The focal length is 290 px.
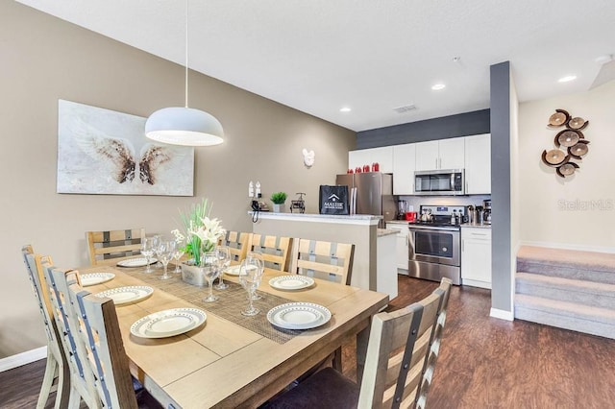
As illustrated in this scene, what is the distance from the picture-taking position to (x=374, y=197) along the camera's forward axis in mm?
5020

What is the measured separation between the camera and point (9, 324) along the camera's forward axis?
2197 millimetres

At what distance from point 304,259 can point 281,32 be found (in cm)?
198

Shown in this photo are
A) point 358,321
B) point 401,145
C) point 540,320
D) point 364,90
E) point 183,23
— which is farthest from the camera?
point 401,145

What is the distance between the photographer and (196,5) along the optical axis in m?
2.19

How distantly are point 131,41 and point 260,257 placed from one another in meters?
2.68

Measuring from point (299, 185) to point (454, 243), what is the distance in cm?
250

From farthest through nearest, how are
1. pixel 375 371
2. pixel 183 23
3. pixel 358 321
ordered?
pixel 183 23 → pixel 358 321 → pixel 375 371

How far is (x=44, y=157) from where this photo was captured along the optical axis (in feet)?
7.66

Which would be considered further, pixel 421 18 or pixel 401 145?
pixel 401 145

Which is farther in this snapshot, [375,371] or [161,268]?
[161,268]

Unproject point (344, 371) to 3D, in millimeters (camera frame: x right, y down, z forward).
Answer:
(276, 1244, 2152)

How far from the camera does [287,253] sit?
215 cm

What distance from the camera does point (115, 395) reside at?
0.80 m

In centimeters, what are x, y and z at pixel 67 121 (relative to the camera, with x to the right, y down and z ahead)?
(-201, -70, 242)

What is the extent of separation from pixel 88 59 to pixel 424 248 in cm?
468

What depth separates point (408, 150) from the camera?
5070 millimetres

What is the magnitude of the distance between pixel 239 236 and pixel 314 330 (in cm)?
155

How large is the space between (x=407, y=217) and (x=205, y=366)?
4.92 metres

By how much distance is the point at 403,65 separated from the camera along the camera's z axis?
3146 millimetres

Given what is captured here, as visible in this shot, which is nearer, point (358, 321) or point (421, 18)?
point (358, 321)

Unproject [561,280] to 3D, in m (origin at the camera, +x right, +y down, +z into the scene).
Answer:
(2.84, 0.85, 3.23)

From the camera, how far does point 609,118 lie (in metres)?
3.81
